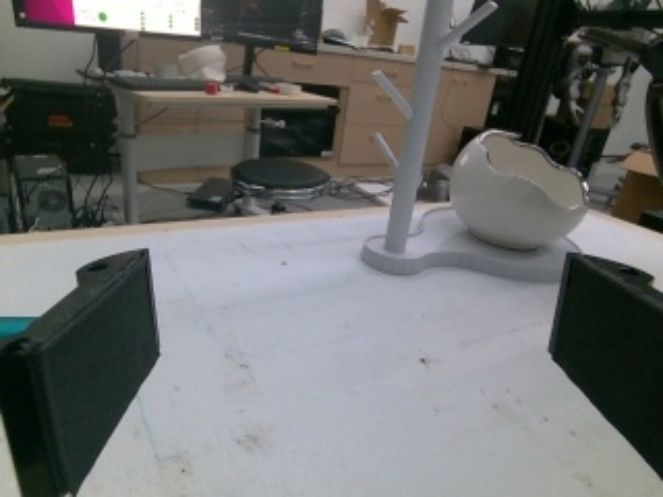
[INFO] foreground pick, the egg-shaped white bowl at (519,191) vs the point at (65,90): the egg-shaped white bowl at (519,191)
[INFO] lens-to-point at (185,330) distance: 1.0 ft
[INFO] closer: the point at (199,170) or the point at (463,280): the point at (463,280)
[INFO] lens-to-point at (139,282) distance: 0.3 ft
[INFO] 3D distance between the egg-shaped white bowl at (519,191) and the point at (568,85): 12.3 ft
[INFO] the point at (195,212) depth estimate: 7.0 ft
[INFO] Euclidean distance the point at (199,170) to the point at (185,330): 7.8 ft
